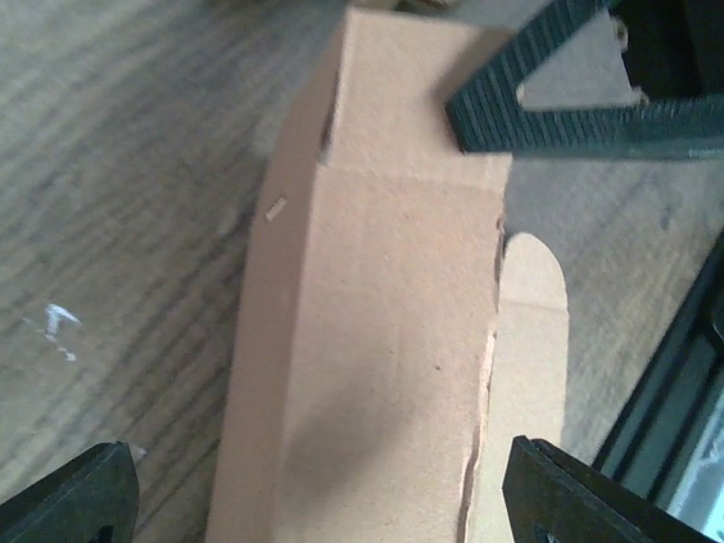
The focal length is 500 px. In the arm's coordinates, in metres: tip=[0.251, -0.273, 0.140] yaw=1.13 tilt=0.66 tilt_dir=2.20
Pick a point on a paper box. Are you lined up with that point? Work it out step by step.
Paper box: pixel (354, 447)
Where the gripper would land if lowered vertically: (285, 449)
Offset right in the image ~ 0.017 m
Offset up in the image ~ 0.000 m
Image right, in the arm's axes = (cos(yaw), sin(yaw)) = (cos(1.13), sin(1.13)) = (0.427, 0.904)
Image up, in the arm's axes = (-sin(yaw), cos(yaw)) = (-0.904, 0.427)
Move = offset right * image right + offset up * image up = 0.017 * (0.427, 0.904) + 0.000 * (-0.904, 0.427) = (0.007, 0.015) m
Goal = tip + move = (0.251, -0.273) + (0.007, 0.015) = (0.258, -0.258) m
Length of the move = sqrt(0.007**2 + 0.015**2) = 0.017 m
Lined up (within 0.02 m)? 0.017 < 0.02, so yes
